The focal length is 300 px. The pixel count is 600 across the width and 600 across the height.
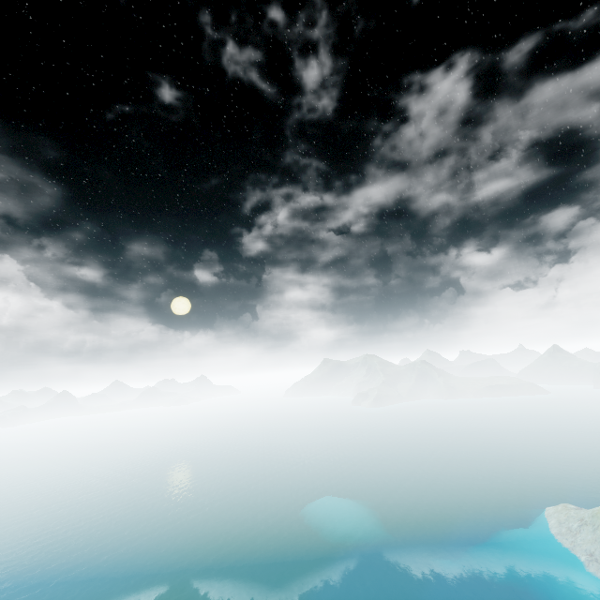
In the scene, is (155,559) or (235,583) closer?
(235,583)

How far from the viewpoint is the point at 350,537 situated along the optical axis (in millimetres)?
73312

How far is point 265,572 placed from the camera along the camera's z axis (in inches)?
2790

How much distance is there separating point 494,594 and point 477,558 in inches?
295

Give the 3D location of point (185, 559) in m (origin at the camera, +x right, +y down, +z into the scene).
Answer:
(-30.60, 69.07, 79.94)

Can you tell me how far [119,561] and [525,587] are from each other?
91.8 meters

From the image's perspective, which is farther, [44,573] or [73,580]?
[44,573]

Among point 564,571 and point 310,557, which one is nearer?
point 564,571

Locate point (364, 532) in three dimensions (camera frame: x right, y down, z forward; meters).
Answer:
(15.85, 57.51, 74.06)

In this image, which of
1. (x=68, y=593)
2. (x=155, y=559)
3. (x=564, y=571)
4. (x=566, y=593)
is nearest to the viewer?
(x=566, y=593)

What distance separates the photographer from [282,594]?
63062 mm

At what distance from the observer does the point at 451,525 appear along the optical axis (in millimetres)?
78938

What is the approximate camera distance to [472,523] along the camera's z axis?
7912 centimetres

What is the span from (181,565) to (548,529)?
8686cm

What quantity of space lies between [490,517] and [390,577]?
3500 centimetres

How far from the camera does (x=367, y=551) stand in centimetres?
6994

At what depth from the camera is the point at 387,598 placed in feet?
197

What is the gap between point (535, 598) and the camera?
51.2 m

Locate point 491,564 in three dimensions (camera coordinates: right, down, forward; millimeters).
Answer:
(37685, 52058, 58969)

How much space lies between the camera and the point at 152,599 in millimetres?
62875

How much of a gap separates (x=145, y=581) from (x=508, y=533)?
8231cm

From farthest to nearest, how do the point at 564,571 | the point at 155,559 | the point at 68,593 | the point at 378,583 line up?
1. the point at 155,559
2. the point at 68,593
3. the point at 378,583
4. the point at 564,571

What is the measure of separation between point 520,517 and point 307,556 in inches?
2186
